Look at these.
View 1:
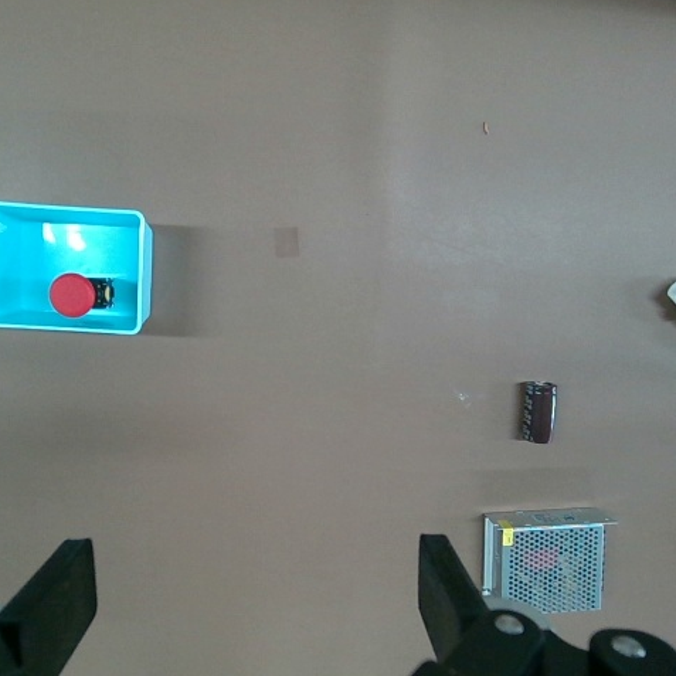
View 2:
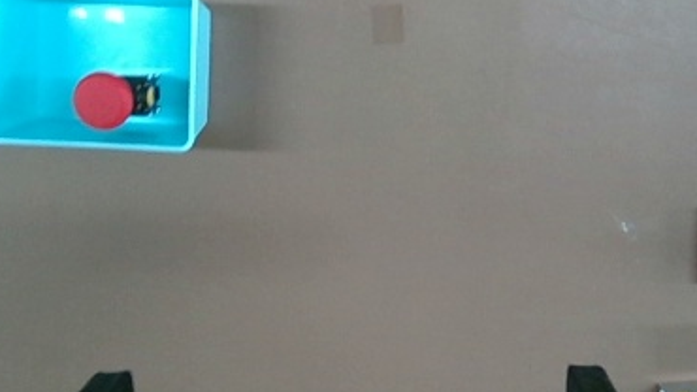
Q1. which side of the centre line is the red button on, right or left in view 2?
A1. left

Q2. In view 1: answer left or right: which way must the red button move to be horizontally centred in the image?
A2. right

